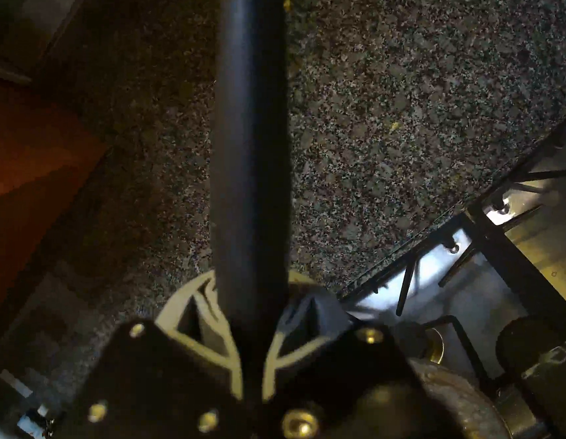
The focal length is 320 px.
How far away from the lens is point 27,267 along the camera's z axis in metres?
0.619

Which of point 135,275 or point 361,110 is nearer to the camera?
point 361,110

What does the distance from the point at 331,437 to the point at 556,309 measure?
1.010 ft

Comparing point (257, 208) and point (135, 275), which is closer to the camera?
point (257, 208)

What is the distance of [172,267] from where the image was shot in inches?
23.14

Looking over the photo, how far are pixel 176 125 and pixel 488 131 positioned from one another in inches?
18.48

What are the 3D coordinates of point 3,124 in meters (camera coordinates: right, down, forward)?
(-0.353, -0.114, 0.335)

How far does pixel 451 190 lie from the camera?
49.7 cm

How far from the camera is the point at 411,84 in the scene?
0.434 m

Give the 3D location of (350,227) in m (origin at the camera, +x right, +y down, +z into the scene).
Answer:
(0.110, 0.014, 0.533)

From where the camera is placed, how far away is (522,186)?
394 mm

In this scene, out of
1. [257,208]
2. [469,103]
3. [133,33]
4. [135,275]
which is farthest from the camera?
[135,275]

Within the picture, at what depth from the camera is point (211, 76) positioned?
1.438 feet

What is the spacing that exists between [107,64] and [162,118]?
0.393ft

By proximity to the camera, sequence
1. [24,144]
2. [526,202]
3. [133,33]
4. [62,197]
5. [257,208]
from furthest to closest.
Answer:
[62,197], [133,33], [526,202], [24,144], [257,208]

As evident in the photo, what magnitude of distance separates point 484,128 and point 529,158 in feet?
0.263

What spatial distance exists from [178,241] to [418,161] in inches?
16.42

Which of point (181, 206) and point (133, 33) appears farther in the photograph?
point (181, 206)

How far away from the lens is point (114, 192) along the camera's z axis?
1.731 ft

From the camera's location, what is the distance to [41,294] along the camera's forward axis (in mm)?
648

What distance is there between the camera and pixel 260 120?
0.072 m

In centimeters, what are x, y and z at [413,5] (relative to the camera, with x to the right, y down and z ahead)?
(18.1, -28.2, 38.8)

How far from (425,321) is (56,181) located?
51.0cm
